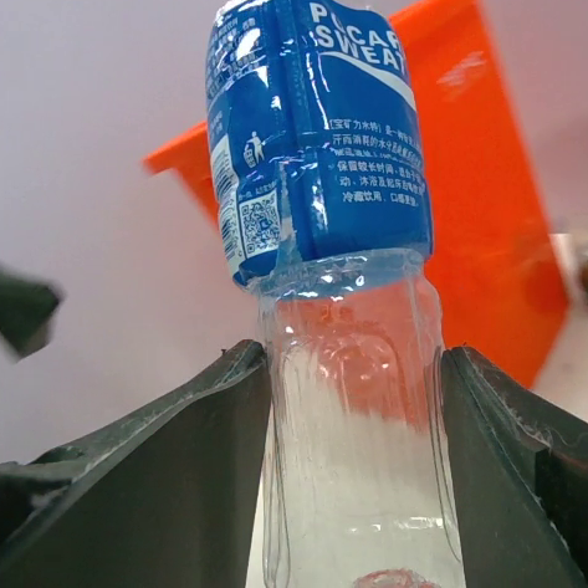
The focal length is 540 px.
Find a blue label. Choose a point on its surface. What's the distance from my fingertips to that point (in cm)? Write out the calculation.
Where the fingertips would meet: at (356, 355), depth ≈ 14.9 cm
Blue label: at (311, 112), depth ≈ 12.3 cm
Ahead = object depth - fingertip depth = 12.3 - 14.9 = -2.6 cm
Right of the fingertips ≈ -1.0 cm
Down from the fingertips ≈ -5.9 cm
Straight-line distance = √(ahead² + right² + down²) = √((-2.6)² + (-1.0)² + (-5.9)²) = 6.5 cm
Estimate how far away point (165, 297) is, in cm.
82.1
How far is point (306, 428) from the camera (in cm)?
12.9
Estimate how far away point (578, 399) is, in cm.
52.5
